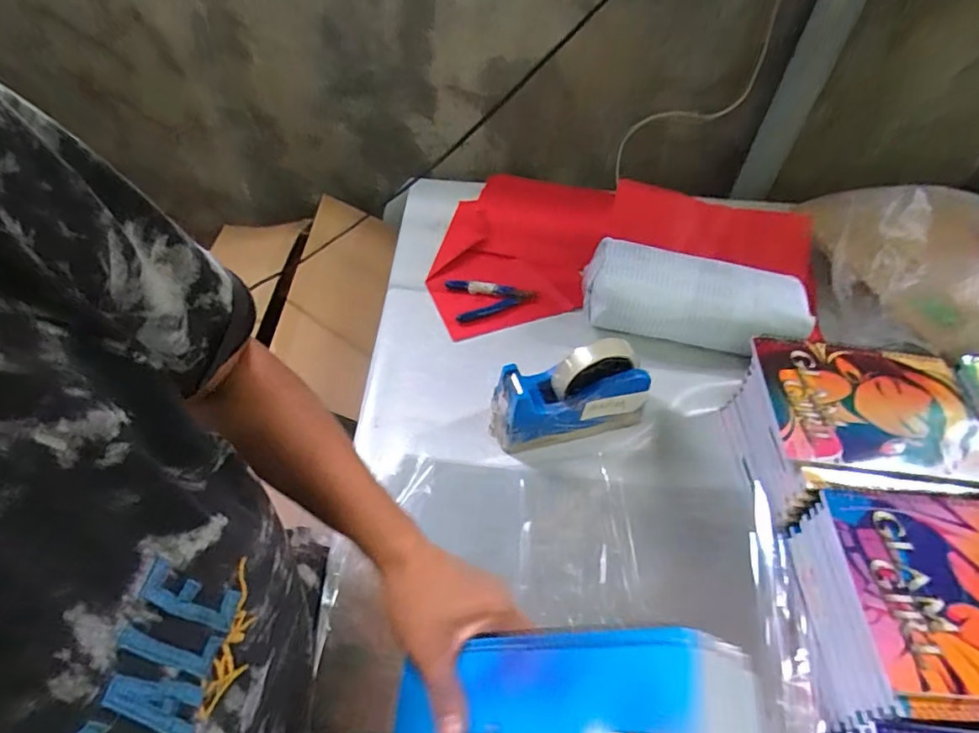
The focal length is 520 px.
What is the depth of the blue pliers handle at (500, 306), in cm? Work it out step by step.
Edge pixels: (457, 322), (533, 293)
Physical size ≈ 10.7 cm
Size in the image = sqrt((533 - 457)^2 + (322 - 293)^2) = 81 px
Depth = focal length * physical size / size in the image = 520 * 10.7 / 81 = 68.7 cm
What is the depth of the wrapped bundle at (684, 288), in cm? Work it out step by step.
Edge pixels: (582, 279), (815, 326)
Physical size ≈ 29.7 cm
Size in the image = sqrt((815 - 582)^2 + (326 - 279)^2) = 238 px
Depth = focal length * physical size / size in the image = 520 * 29.7 / 238 = 64.9 cm
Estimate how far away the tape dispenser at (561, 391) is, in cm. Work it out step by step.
Edge pixels: (490, 417), (650, 375)
Physical size ≈ 17.1 cm
Size in the image = sqrt((650 - 490)^2 + (417 - 375)^2) = 165 px
Depth = focal length * physical size / size in the image = 520 * 17.1 / 165 = 53.9 cm
